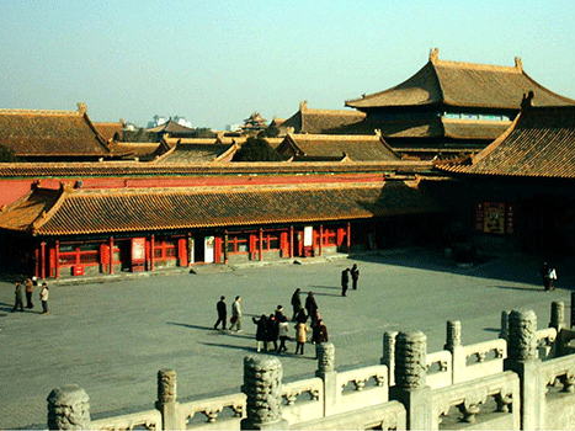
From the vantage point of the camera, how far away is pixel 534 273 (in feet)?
126

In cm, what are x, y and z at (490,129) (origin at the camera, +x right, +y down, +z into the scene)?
(1472, -621, 6319)

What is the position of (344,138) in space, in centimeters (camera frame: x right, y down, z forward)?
(388, -528, 6038)

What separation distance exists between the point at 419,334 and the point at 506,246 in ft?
111

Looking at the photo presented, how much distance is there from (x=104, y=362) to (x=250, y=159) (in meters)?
35.8

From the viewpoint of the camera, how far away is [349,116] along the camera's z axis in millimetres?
79370

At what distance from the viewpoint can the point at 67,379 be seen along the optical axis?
70.1ft

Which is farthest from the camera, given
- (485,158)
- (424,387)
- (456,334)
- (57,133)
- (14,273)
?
(57,133)

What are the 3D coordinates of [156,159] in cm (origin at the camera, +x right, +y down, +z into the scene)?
(-837, -360, 5740)

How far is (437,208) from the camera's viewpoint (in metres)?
47.5

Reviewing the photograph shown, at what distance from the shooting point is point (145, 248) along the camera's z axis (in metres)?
38.4

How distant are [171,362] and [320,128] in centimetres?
5662

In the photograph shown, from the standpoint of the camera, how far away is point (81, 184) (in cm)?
4147

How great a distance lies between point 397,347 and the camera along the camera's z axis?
10.9 metres

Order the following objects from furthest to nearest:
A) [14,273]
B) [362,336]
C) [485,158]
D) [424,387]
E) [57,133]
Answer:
[57,133], [485,158], [14,273], [362,336], [424,387]

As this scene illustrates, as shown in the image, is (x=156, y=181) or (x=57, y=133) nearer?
(x=156, y=181)

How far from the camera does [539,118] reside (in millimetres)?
45195

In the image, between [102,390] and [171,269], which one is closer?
[102,390]

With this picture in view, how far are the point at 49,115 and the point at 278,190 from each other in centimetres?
2262

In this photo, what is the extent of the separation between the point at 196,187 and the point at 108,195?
176 inches

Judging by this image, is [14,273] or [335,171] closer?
[14,273]

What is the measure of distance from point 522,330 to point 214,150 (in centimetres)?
4751

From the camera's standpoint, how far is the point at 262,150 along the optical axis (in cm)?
5869
